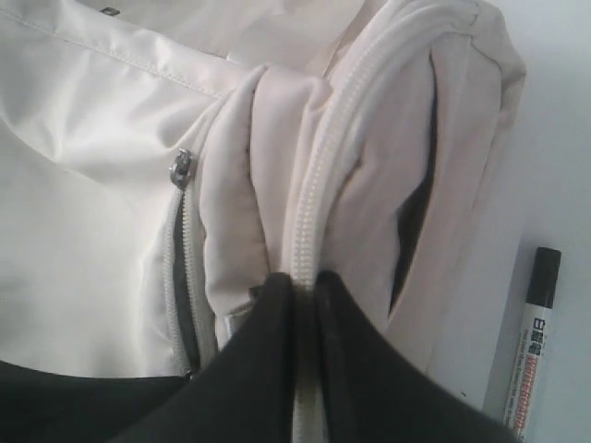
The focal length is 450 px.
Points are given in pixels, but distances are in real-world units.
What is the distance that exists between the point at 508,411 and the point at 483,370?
0.079 feet

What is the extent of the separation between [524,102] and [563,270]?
111 mm

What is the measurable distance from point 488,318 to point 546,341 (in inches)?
1.26

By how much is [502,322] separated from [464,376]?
39mm

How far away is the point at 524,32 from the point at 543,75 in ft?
0.11

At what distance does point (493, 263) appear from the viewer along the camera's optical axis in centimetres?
28.4

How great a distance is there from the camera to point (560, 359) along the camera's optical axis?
264 mm

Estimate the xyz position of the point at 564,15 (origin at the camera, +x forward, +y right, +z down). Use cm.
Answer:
(31.3, 18.4, -12.7)

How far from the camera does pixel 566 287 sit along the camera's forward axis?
0.889 feet

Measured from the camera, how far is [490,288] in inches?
11.08

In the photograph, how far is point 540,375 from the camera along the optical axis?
0.27 meters

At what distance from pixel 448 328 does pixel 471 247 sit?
0.171 ft

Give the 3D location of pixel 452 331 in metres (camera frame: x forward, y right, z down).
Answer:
(0.281, 0.096, 0.080)

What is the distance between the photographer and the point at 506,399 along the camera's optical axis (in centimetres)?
26.3

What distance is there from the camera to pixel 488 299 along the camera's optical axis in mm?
280

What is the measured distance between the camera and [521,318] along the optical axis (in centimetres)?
27.2

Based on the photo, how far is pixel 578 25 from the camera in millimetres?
308

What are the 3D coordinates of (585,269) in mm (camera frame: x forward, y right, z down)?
(271, 172, 40)
